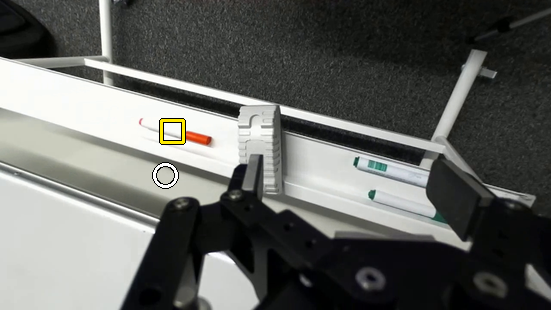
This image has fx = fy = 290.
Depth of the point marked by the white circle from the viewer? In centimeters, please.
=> 97.0 cm
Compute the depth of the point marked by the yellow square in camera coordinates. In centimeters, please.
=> 51.7 cm
